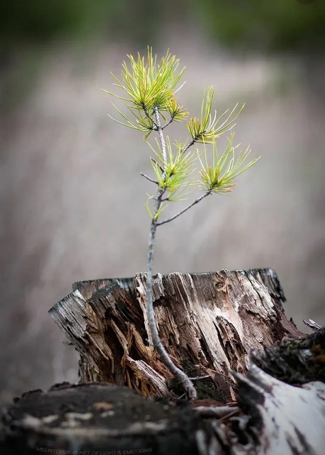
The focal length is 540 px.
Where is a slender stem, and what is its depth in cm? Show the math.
Location: (148, 286)
Edges: (155, 107), (189, 398)
Size in the image = sqrt((189 - 155)**2 + (398 - 107)**2) = 293 px
Actual size ~ 28.6 cm
Depth = focal length * actual size / size in the image = 540 * 28.6 / 293 = 52.7 cm
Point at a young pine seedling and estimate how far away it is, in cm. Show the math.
Location: (175, 157)
Edges: (169, 53), (191, 397)
Size in the image = sqrt((191 - 169)**2 + (397 - 53)**2) = 345 px
Actual size ~ 38.0 cm
Depth = focal length * actual size / size in the image = 540 * 38.0 / 345 = 59.5 cm
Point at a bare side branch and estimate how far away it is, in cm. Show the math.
Location: (184, 209)
Edges: (157, 225), (210, 192)
Size in the image = sqrt((210 - 157)**2 + (225 - 192)**2) = 62 px
Actual size ~ 6.3 cm
Depth = focal length * actual size / size in the image = 540 * 6.3 / 62 = 54.9 cm
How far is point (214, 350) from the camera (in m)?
0.623
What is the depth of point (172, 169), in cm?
53.5
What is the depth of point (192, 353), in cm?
62.6
